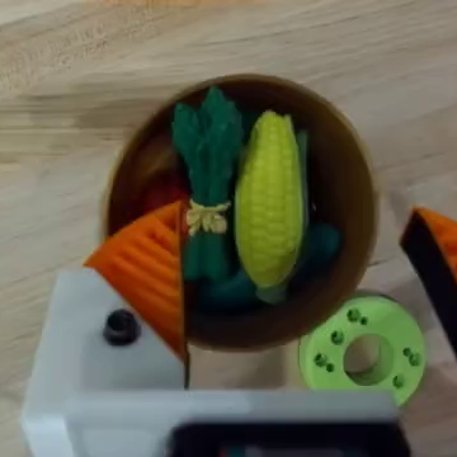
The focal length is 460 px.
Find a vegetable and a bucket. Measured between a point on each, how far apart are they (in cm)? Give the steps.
Vegetable: pixel (268, 197), depth ≈ 23.8 cm
Bucket: pixel (351, 165), depth ≈ 26.5 cm
Offset in the image plane ≈ 5.6 cm
Depth offset = 26.5 - 23.8 = 2.7 cm
Distance = √(offset in the image plane² + depth offset²) = √(5.6² + 2.7²) = 6.2 cm
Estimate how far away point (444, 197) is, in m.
0.35
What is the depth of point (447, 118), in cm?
35.6
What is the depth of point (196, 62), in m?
0.34
